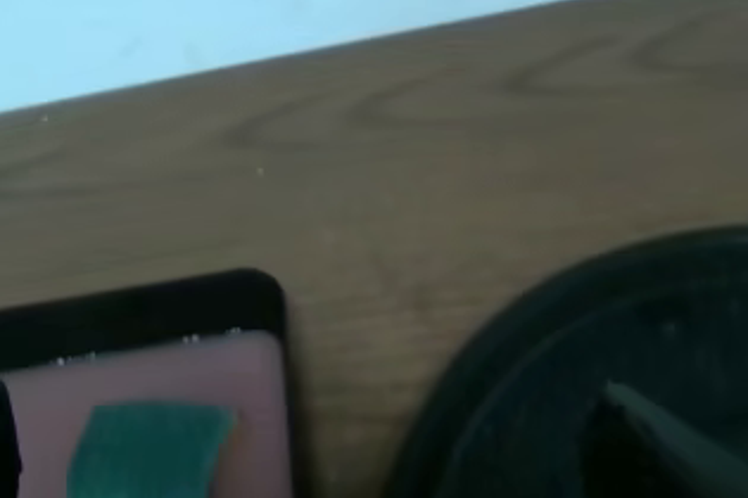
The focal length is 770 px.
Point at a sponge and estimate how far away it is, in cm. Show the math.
Pixel: (148, 447)
Opposite edges: (67, 489), (207, 489)
Span in pixels = 207 - 67 = 140 px
Actual span: about 5.8 cm
Depth = focal length * actual span / span in pixels = 770 * 5.8 / 140 = 31.9 cm
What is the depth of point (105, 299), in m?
0.39
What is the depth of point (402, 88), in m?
0.55
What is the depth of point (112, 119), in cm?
58.6
